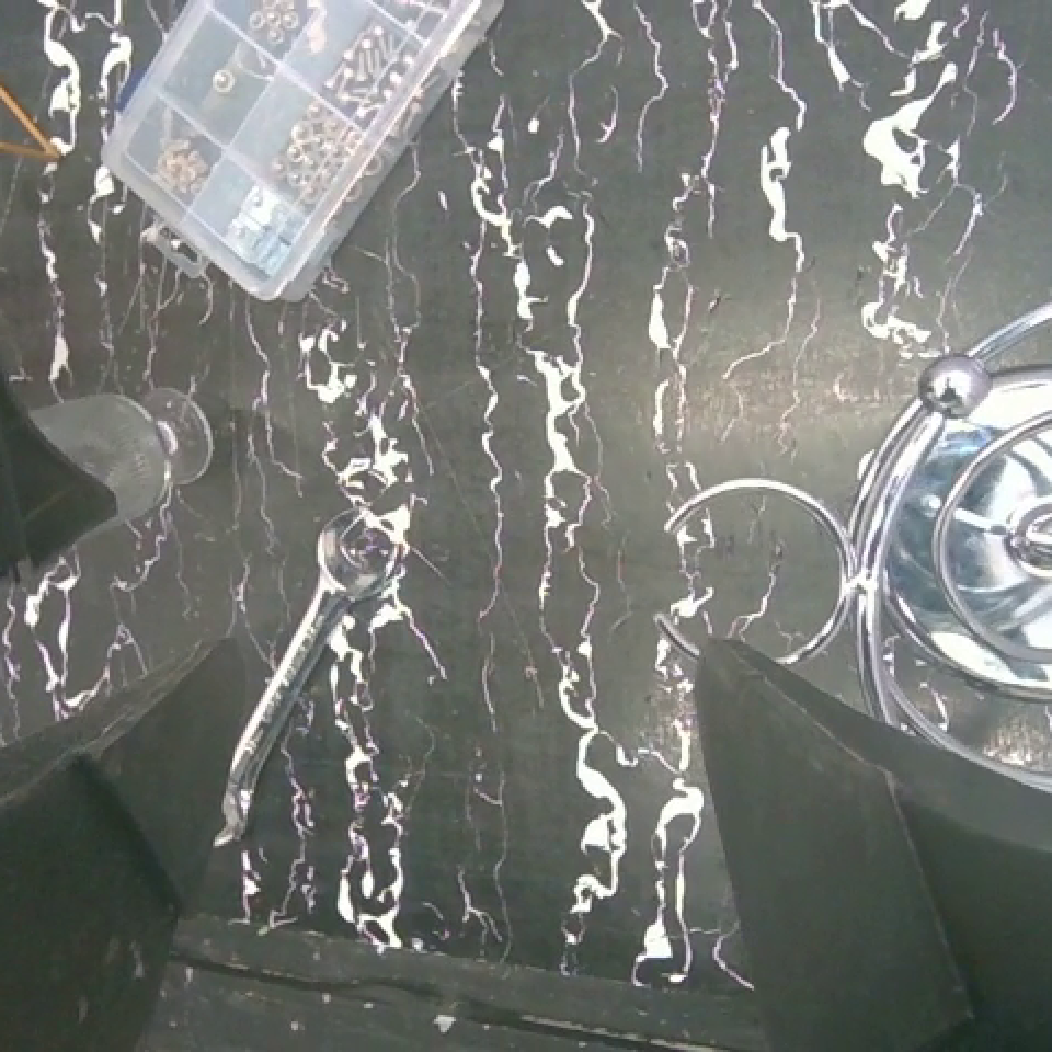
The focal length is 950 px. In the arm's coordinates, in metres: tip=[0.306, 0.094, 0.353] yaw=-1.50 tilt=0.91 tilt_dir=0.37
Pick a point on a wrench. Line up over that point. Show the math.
Wrench: pixel (358, 553)
Going straight down, the gripper lands at: (711, 562)
Offset right in the picture: about -0.191 m
Offset up in the picture: about 0.005 m
Picture right, in the arm's axes = (cos(yaw), sin(yaw)) = (cos(-1.50), sin(-1.50)) = (0.071, -0.997)
Picture up, in the arm's axes = (-sin(yaw), cos(yaw)) = (0.997, 0.071)
Move = offset right * picture right + offset up * picture up = -0.191 * (0.071, -0.997) + 0.005 * (0.997, 0.071) = (-0.009, 0.191) m
Goal = tip + move = (0.306, 0.094) + (-0.009, 0.191) = (0.297, 0.285) m
Distance to move = sqrt((-0.009)^2 + 0.191^2) = 0.191 m
Lined up before moving (within 0.02 m)? 0.191 >= 0.02, so no
